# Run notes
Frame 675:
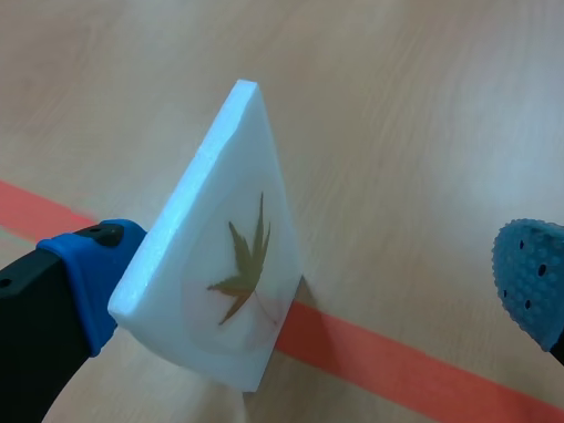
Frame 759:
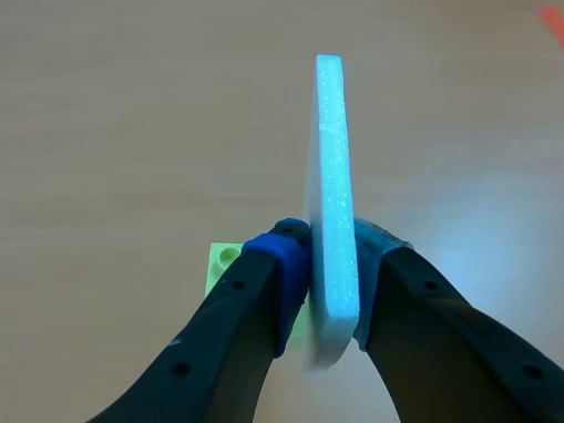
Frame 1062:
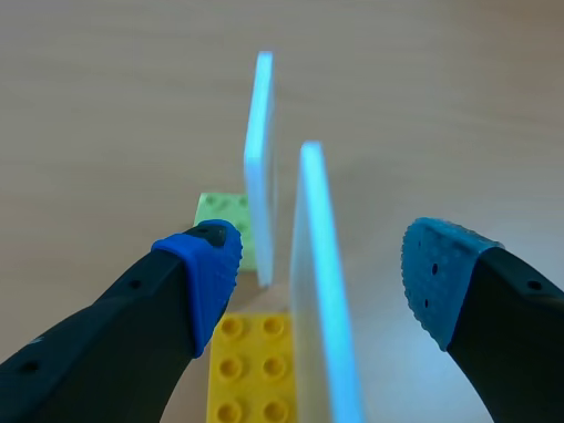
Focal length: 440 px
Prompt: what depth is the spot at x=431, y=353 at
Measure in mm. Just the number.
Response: 202

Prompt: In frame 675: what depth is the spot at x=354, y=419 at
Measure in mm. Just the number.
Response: 144

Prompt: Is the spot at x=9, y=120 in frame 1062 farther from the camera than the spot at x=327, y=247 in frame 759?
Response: yes

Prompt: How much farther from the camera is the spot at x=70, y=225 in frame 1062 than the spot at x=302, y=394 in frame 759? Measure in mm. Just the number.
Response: 42

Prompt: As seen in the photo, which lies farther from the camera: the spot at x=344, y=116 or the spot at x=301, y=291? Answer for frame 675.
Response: spot at x=344, y=116

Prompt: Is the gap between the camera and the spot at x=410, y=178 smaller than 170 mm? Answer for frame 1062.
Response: no

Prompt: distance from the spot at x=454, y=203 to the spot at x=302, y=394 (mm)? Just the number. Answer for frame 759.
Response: 137

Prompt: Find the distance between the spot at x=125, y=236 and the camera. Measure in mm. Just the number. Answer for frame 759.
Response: 249

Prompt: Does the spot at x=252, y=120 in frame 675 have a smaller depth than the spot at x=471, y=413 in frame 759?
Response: no

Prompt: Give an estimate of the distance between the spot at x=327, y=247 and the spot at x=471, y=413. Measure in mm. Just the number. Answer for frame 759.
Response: 40

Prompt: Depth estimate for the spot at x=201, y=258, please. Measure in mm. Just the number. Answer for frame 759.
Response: 239

